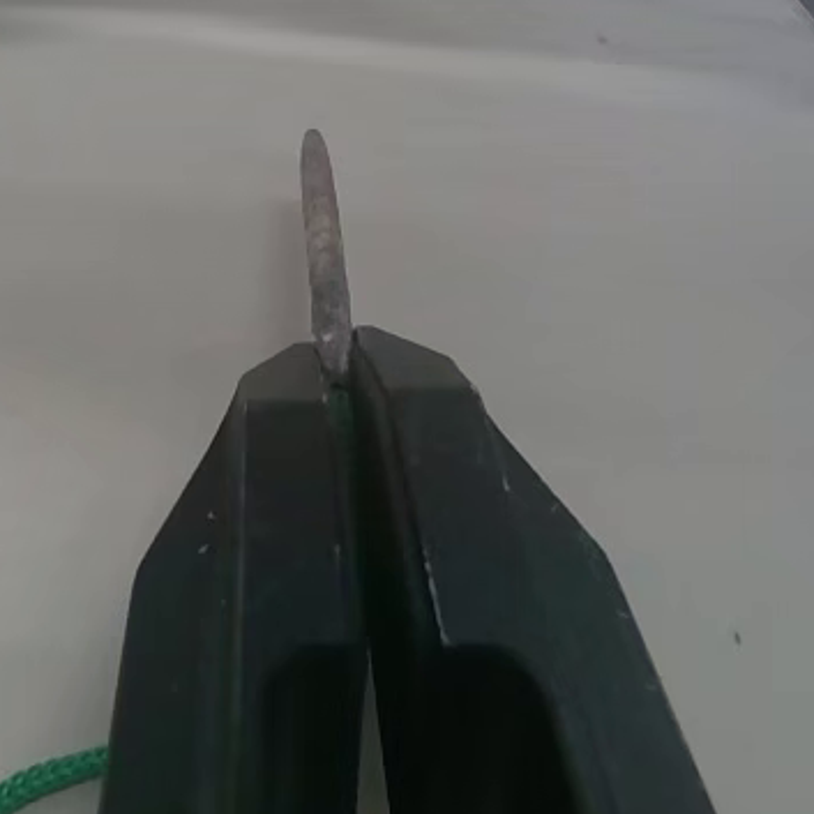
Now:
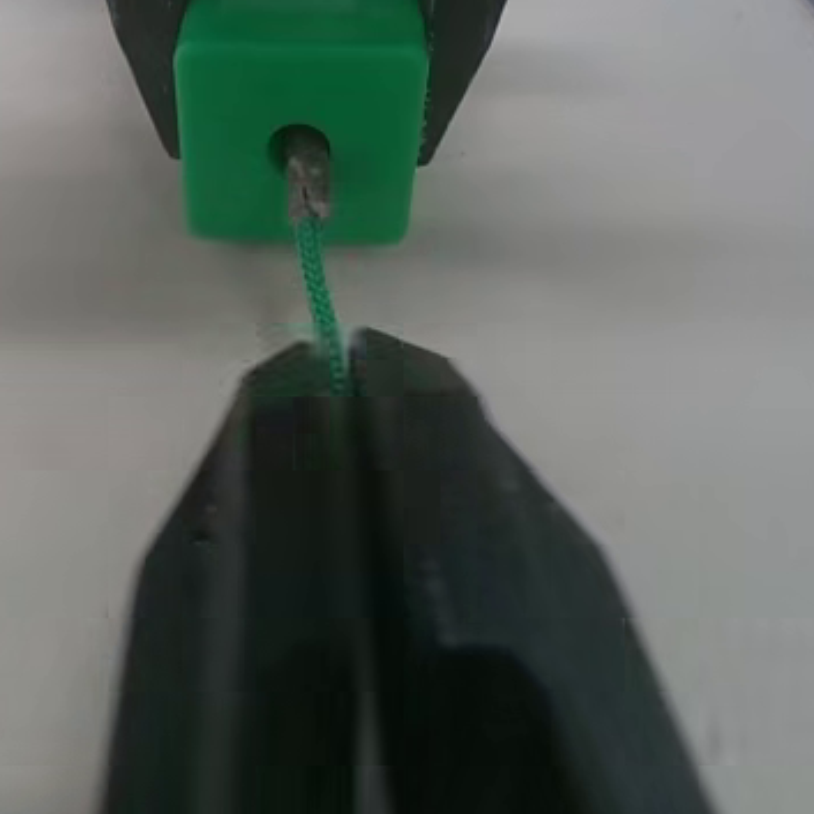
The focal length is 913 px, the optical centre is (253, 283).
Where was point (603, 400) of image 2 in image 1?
[660, 376]
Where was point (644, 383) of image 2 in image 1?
[697, 369]
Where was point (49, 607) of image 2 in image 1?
[178, 458]
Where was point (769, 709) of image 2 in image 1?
[785, 626]
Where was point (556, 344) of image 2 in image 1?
[623, 330]
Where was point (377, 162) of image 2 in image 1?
moved
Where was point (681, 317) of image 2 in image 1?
[735, 324]
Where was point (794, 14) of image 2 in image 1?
out of view
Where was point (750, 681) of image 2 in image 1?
[771, 603]
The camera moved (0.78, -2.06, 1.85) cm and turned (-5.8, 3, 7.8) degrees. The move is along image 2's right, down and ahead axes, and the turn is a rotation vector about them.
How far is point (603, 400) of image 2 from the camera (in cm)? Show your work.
In image 1: (660, 376)
Lens distortion: small
Without the rotation = (660, 376) rotated by (5.8, -3, -7.8) degrees = (606, 231)
Parallax in y = 231 - 400 = -169 px
Pixels from centre = 231 - 283 = -52 px
Depth = (focal length × move down - pixels from centre × move ahead) / parallax = (913 × (-2.06) - (-52) × 1.85) / (-169) = (-1880.78 - (-96.2)) / (-169) = -1784.58 / (-169) = 10.6 cm
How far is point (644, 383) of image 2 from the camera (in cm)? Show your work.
In image 1: (697, 369)
Lens distortion: small
Without the rotation = (697, 369) rotated by (5.8, -3, -7.8) degrees = (640, 219)
Parallax in y = 219 - 383 = -164 px
Pixels from centre = 219 - 283 = -64 px
Depth = (focal length × move down - pixels from centre × move ahead) / parallax = (913 × (-2.06) - (-64) × 1.85) / (-164) = (-1880.78 - (-118.4)) / (-164) = -1762.38 / (-164) = 10.7 cm
